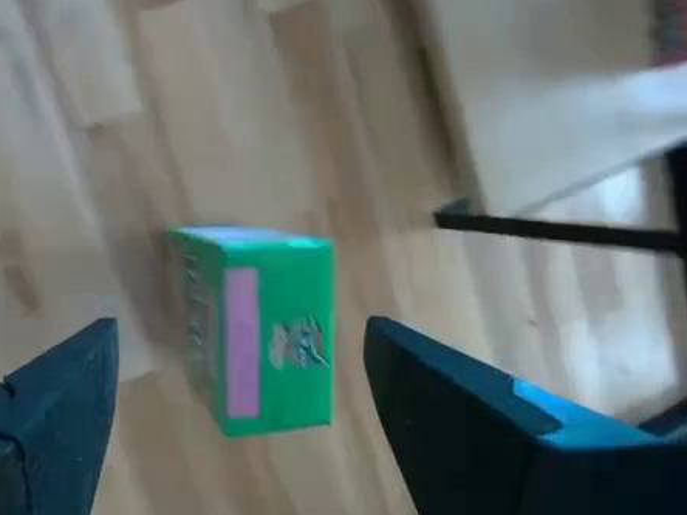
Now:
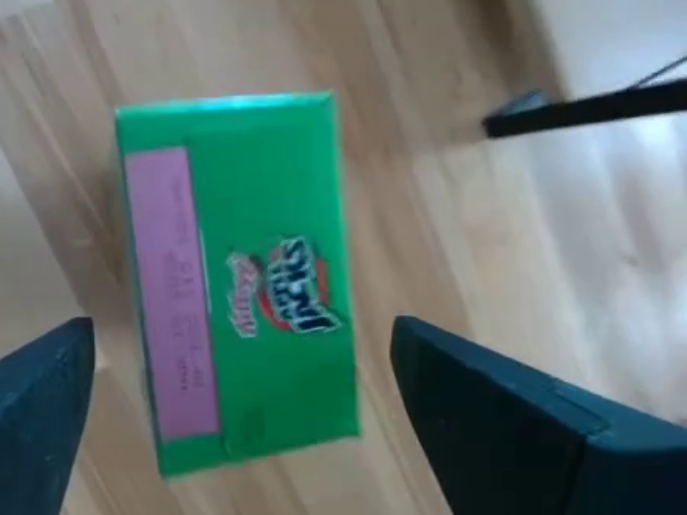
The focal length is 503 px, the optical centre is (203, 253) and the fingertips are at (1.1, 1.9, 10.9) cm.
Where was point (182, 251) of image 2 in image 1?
[250, 320]
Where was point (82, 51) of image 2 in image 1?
[159, 149]
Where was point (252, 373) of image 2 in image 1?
[279, 386]
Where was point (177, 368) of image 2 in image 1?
[241, 381]
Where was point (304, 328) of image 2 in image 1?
[307, 364]
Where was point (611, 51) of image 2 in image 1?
[519, 188]
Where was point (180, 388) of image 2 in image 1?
[242, 391]
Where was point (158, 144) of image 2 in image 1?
[243, 264]
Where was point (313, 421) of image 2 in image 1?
[307, 414]
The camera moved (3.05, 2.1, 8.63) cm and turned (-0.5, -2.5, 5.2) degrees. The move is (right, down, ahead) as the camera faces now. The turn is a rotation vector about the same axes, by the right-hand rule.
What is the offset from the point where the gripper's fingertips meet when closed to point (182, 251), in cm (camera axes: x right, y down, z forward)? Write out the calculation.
Same point in image 1: (250, 320)
Lens distortion: small
Without the rotation = (250, 320) rotated by (0.5, 2.5, -5.2) degrees = (278, 310)
Shift in x = 278 - 182 = 96 px
Pixels from centre = 278 - 203 = 75 px
Depth = (focal length * move right - pixels from centre * move ahead) / shift = (503 * 3.05 - 75 * 8.63) / 96 = (1534.15 - 647.25) / 96 = 886.9 / 96 = 9.2 cm
Right of the camera = (x - centre x) * depth / focal length = (182 - 203) * 9.2 / 503 = -0.4 cm
Down from the camera = (y - centre y) * depth / focal length = (251 - 253) * 9.2 / 503 = 0.0 cm
From the fingertips = (right, down, depth) - fingertips = (-0.4, 0.0, 9.2) - (1.1, 1.9, 10.9) = (-1.5, -1.9, -1.7) cm
Is that point where the fingertips would close? no
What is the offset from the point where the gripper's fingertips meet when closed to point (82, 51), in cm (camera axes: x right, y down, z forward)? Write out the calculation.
Same point in image 1: (159, 149)
Lens distortion: small
Without the rotation = (159, 149) rotated by (0.5, 2.5, -5.2) degrees = (172, 148)
Shift in y = 148 - 51 = 97 px
Pixels from centre = 148 - 253 = -105 px
Depth = (focal length * move down - pixels from centre * move ahead) / shift = (503 * 2.1 - (-105) * 8.63) / 97 = (1056.3 - (-906.15)) / 97 = 1962.45 / 97 = 20.2 cm
Right of the camera = (x - centre x) * depth / focal length = (82 - 203) * 20.2 / 503 = -4.9 cm
Down from the camera = (y - centre y) * depth / focal length = (51 - 253) * 20.2 / 503 = -8.1 cm
From the fingertips = (right, down, depth) - fingertips = (-4.9, -8.1, 20.2) - (1.1, 1.9, 10.9) = (-6.0, -10.0, 9.3) cm
Is that point where the fingertips would close? no
